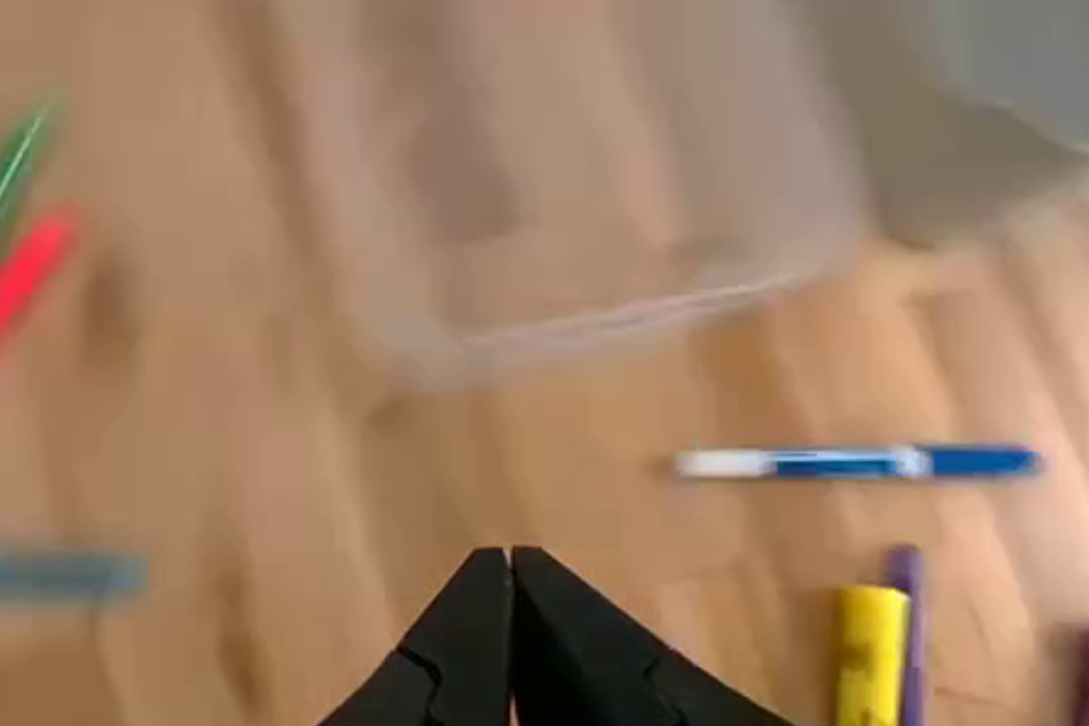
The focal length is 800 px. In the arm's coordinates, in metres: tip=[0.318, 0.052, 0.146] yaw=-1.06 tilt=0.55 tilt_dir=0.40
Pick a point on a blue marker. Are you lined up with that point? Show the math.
Blue marker: at (854, 462)
Going straight down, the gripper lands at: (440, 586)
Gap right in the image ≈ 0.148 m
Gap up in the image ≈ 0.043 m
Image right, in the arm's axes = (cos(yaw), sin(yaw)) = (cos(-1.06), sin(-1.06)) = (0.489, -0.872)
Image up, in the arm's axes = (-sin(yaw), cos(yaw)) = (0.872, 0.489)
Move = gap right · image right + gap up · image up = 0.148 · (0.489, -0.872) + 0.043 · (0.872, 0.489) = (0.110, -0.108) m
Target = tip + move = (0.318, 0.052) + (0.110, -0.108) = (0.428, -0.056) m
Distance to move = √(0.110² + (-0.108)²) = 0.154 m
Lined up (within 0.02 m)? 0.154 ≥ 0.02, so no
